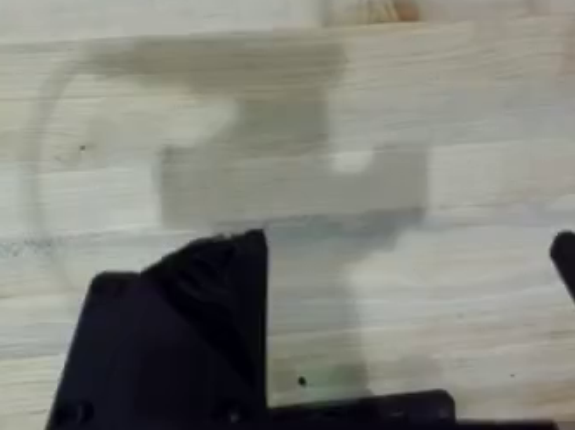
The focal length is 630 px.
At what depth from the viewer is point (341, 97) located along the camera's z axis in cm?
46.6

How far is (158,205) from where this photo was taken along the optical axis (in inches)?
18.31

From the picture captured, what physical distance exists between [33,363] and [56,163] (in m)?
0.153

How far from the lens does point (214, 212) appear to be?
1.544 feet

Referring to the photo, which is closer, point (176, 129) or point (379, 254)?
point (176, 129)

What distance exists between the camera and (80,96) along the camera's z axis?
0.445 m

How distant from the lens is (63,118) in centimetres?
44.7

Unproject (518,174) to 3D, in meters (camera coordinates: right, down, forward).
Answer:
(0.177, -0.032, 0.492)

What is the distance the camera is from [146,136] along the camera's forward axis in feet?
1.494

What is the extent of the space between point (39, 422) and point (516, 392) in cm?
37.9

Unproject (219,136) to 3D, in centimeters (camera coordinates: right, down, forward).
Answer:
(-5.0, -5.8, 46.1)

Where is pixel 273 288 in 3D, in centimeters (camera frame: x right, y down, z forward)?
(-1.1, 5.6, 48.4)

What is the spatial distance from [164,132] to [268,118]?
7.7 cm

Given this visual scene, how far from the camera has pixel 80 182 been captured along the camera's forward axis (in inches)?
17.95

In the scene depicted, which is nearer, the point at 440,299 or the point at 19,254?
the point at 19,254

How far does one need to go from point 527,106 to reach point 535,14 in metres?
0.068

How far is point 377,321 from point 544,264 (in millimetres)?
140

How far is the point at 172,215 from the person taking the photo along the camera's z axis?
468 millimetres

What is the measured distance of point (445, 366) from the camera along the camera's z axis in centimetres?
51.3

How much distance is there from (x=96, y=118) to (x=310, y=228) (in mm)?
176

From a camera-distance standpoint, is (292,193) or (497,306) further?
(497,306)
